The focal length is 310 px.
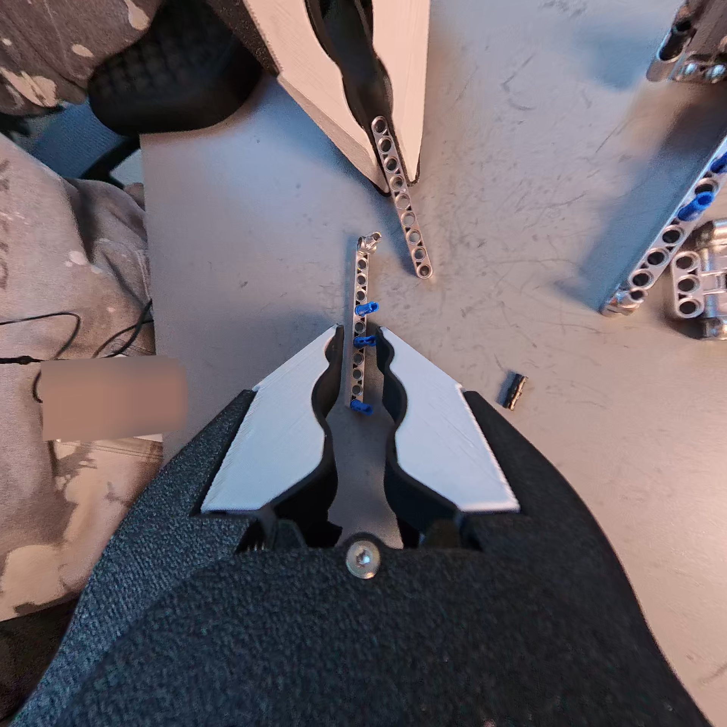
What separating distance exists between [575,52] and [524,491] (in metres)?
0.177

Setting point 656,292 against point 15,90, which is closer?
point 656,292

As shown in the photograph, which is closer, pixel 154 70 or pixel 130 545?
pixel 130 545

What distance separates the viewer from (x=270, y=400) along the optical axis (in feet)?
0.302

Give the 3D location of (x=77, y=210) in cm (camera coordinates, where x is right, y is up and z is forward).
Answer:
(-22.9, 12.3, 24.4)

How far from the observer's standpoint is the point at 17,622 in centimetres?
110.1

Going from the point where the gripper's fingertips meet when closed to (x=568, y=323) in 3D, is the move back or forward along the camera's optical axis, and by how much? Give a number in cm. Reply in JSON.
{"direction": "back", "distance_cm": 2.5}

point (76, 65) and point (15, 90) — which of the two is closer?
point (76, 65)

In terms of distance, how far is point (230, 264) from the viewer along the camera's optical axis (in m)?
0.201

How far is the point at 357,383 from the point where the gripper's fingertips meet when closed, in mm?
27

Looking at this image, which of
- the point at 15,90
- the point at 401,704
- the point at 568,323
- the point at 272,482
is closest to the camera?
the point at 401,704

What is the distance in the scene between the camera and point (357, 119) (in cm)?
13.2

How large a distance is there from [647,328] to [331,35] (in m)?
0.222

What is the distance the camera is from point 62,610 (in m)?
1.027

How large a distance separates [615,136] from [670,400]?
0.348 feet

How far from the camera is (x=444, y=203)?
148 mm

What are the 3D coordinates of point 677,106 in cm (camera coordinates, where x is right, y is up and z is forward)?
(11.8, 9.6, 11.4)

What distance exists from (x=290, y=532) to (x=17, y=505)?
0.249 meters

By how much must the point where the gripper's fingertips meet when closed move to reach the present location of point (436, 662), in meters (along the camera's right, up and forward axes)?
(0.010, -0.055, -0.112)

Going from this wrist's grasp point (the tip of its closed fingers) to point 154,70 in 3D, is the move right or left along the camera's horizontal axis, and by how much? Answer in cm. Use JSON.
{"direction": "left", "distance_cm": 14.0}

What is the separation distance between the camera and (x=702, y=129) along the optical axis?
112 millimetres

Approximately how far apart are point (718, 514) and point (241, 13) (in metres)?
0.251

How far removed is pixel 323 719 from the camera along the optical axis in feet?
0.121

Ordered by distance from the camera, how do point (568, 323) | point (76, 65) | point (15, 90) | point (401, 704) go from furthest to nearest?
point (15, 90) → point (76, 65) → point (568, 323) → point (401, 704)

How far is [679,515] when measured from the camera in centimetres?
11.2

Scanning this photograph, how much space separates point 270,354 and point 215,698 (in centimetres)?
16.1

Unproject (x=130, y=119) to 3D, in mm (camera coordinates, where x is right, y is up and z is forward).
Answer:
(-174, 182, 228)
